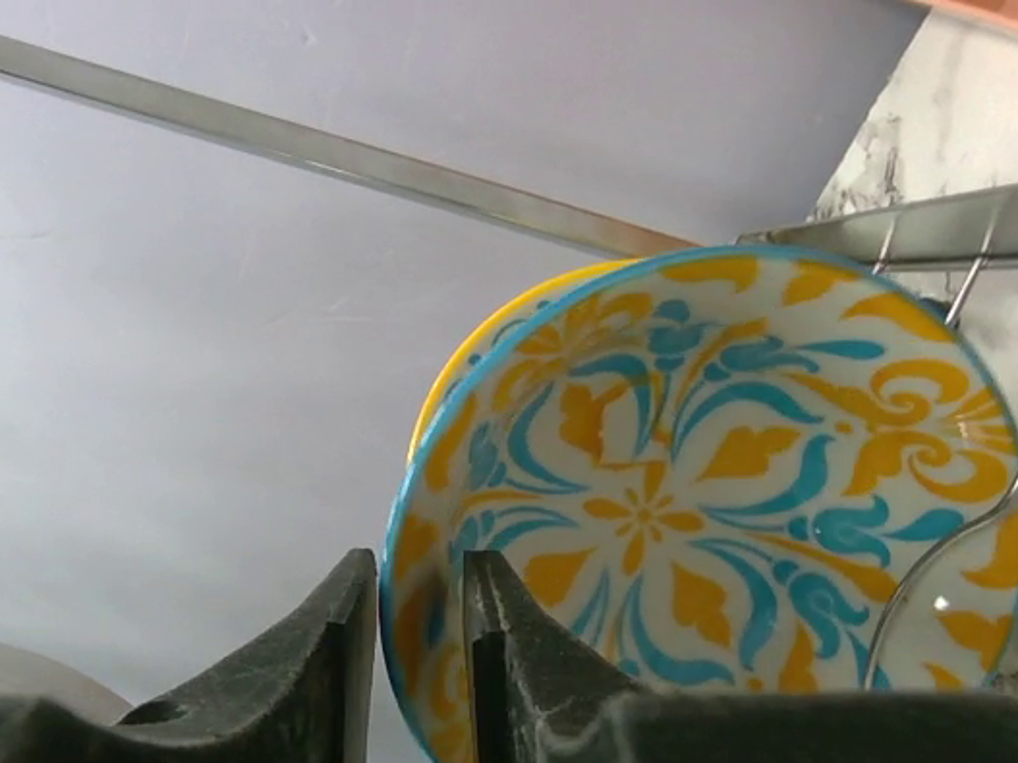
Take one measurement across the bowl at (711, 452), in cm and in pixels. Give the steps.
Actual size ≈ 12.8 cm
Opposite edges: (381, 579), (1004, 401)
Size in pixels = √((1004 - 381)² + (579 - 401)²) = 648 px
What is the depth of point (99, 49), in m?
0.38
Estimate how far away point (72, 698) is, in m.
0.26
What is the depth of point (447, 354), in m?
0.47
